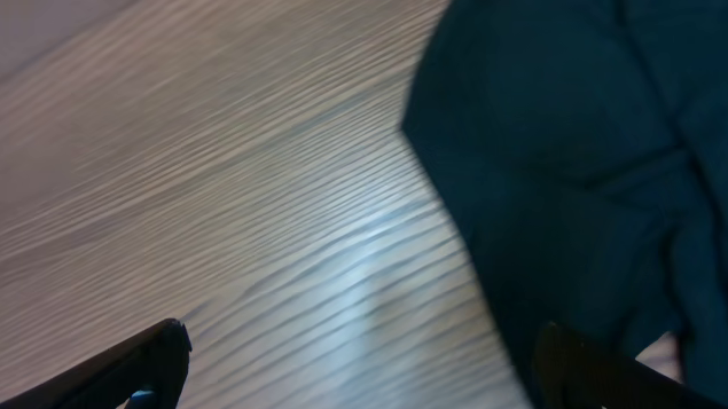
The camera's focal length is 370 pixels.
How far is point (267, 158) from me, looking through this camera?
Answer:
0.260 metres.
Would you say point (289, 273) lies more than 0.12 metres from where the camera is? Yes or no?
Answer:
Yes.
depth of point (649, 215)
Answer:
0.212 metres.
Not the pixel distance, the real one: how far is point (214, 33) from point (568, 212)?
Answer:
0.278 metres.
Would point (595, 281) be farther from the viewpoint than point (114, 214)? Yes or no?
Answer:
No.
